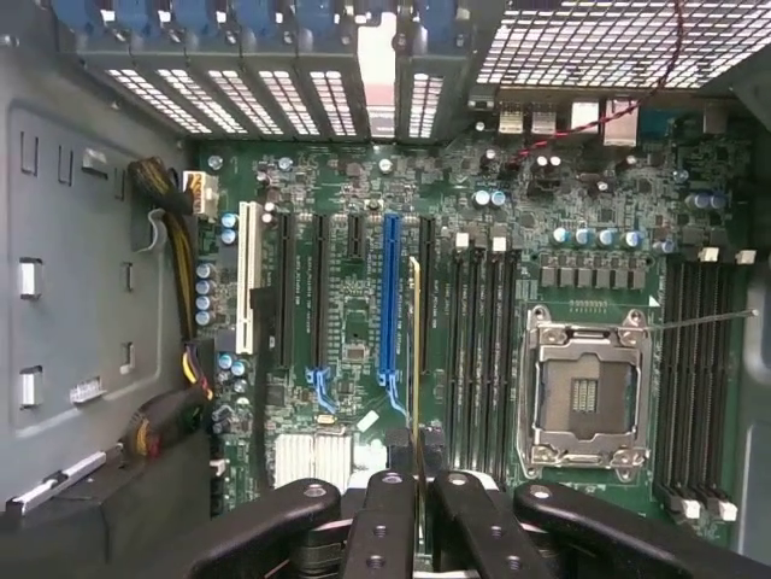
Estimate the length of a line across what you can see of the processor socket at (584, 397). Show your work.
True size ~ 8.5 cm
Endpoints: (582, 467), (587, 323)
Apparent size = sqrt((587 - 582)**2 + (467 - 323)**2) = 144 px
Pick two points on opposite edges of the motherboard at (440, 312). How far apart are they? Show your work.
True size ~ 32.2 cm
Endpoints: (199, 296), (740, 332)
Apparent size = sqrt((740 - 199)**2 + (332 - 296)**2) = 542 px
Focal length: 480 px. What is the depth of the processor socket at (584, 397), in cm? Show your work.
Depth = focal length * true size / apparent size = 480 * 8.5 / 144 = 28.3 cm
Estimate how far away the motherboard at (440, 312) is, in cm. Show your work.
Depth = focal length * true size / apparent size = 480 * 32.2 / 542 = 28.5 cm
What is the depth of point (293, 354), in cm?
28.5
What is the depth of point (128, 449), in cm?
21.9
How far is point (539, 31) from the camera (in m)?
0.186
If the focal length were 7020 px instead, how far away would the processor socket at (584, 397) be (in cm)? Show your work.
Depth = focal length * true size / apparent size = 7020 * 8.5 / 144 = 414.4 cm
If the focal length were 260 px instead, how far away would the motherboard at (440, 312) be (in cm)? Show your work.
Depth = focal length * true size / apparent size = 260 * 32.2 / 542 = 15.4 cm
